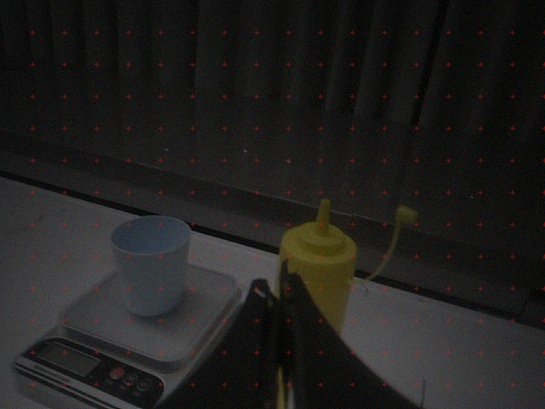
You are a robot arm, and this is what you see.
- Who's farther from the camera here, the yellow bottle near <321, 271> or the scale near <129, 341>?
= scale
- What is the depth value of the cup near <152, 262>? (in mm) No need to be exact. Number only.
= 382
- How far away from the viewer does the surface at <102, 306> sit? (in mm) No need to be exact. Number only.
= 434
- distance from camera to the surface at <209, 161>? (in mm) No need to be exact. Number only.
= 697
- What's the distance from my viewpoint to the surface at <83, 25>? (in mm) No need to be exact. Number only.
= 1418
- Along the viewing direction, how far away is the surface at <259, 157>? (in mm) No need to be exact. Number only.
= 738
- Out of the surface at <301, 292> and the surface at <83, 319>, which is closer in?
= surface at <301, 292>
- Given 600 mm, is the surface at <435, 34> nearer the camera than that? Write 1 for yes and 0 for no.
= 0
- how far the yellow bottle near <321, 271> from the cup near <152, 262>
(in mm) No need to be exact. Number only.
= 162
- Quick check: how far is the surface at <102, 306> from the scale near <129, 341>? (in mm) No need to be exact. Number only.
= 61
